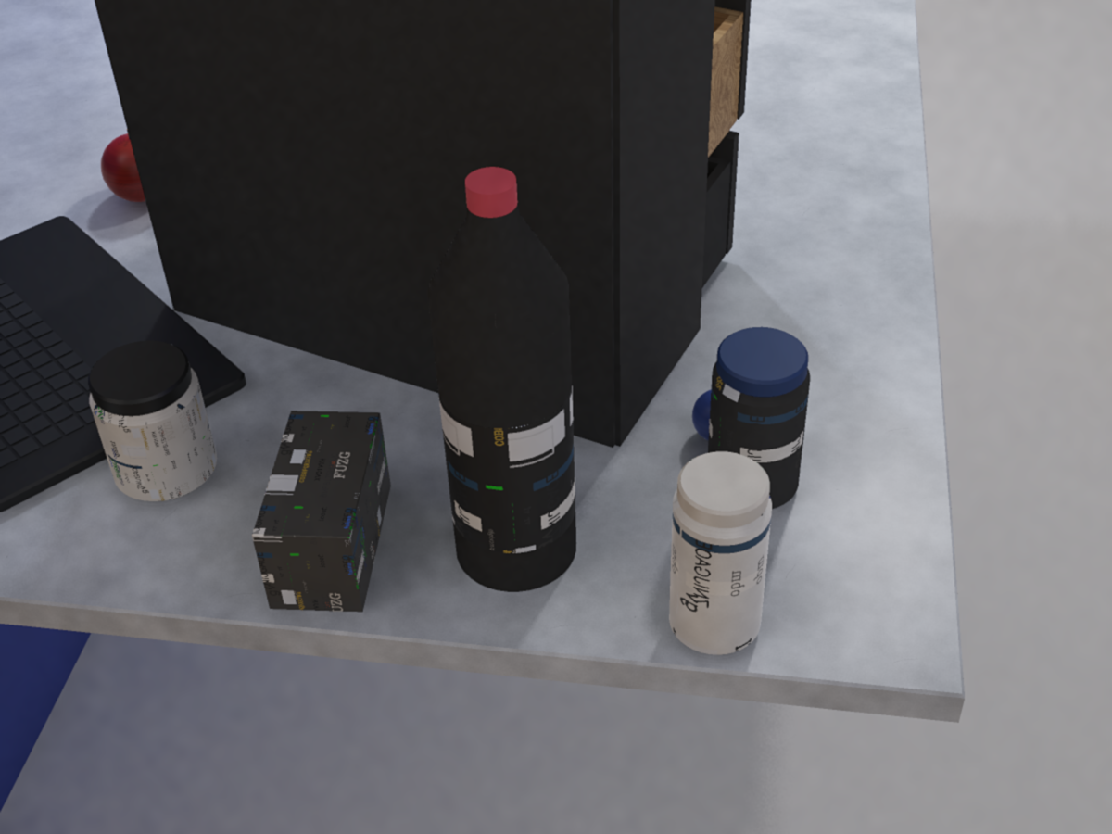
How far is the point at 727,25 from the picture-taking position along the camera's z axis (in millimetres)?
1141

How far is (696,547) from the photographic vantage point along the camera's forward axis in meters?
0.91

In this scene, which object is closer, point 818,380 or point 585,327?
point 585,327

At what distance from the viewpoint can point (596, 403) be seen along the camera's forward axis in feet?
3.64

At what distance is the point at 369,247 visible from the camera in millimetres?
1118

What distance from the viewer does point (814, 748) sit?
198.6cm

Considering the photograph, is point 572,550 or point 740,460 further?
point 572,550

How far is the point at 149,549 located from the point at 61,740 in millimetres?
1107

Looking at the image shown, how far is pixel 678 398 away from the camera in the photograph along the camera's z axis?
46.15 inches

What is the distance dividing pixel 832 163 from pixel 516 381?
2.150 ft

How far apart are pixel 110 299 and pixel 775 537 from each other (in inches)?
24.66

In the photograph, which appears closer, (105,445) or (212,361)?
(105,445)

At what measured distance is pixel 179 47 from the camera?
3.540ft

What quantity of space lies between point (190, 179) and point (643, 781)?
3.683ft

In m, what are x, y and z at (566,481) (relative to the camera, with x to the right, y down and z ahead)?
(0.007, 0.044, 0.982)

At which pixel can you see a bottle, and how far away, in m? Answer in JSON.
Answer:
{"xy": [505, 393], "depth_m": 0.900}

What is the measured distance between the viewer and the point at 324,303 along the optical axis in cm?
118.3

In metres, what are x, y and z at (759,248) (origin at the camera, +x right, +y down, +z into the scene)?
(0.186, -0.154, 1.326)
